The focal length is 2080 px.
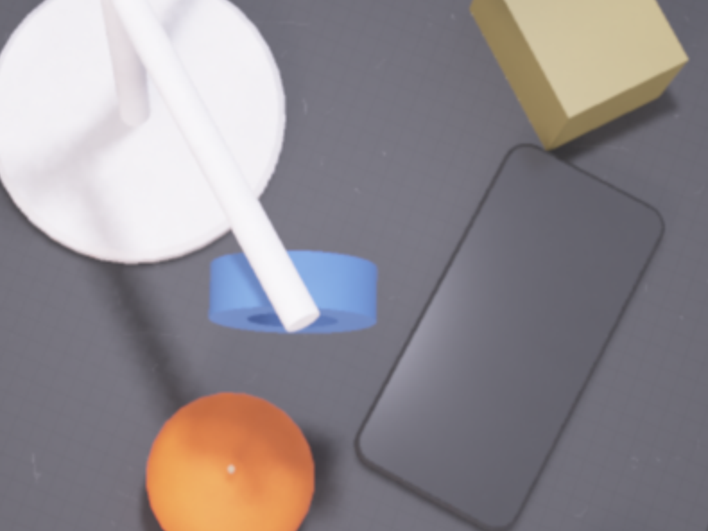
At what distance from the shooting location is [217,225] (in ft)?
2.94

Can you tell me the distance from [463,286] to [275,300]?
0.23 m

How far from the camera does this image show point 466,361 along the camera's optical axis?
898 mm

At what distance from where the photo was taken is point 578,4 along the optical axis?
0.88 meters

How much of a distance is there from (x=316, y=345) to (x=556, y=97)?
0.15m

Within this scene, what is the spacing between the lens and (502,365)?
0.90 metres

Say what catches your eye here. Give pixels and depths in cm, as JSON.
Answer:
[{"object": "block", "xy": [576, 29], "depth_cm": 87.4}, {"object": "phone", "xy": [509, 338], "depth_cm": 90.1}]

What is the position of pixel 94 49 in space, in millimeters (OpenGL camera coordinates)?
(-114, 95, -906)

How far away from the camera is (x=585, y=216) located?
0.91 metres

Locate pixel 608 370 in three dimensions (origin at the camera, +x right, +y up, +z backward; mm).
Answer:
(110, -45, -909)

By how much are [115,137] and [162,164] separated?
24mm

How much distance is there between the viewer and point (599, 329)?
904 millimetres

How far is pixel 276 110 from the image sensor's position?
2.974 feet

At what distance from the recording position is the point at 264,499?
82.9cm
